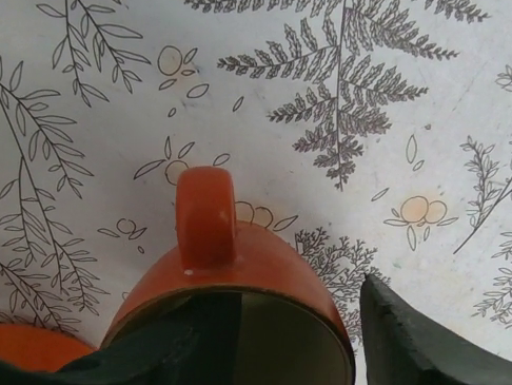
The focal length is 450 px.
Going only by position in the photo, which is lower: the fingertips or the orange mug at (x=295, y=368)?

The orange mug at (x=295, y=368) is lower in the photo.

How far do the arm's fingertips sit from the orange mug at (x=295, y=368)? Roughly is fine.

My estimate: 0.03 meters.

